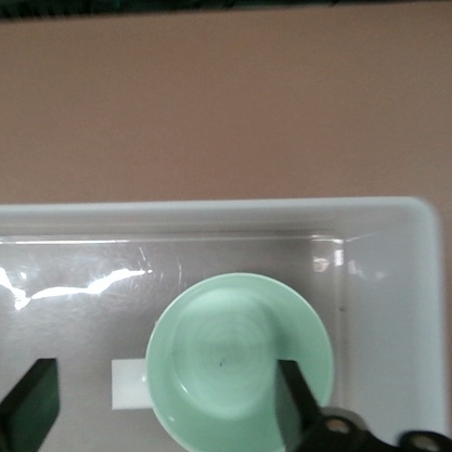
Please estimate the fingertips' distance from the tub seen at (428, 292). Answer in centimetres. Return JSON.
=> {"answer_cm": 15.0}
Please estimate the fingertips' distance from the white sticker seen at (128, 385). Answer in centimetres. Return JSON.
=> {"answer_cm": 15.6}
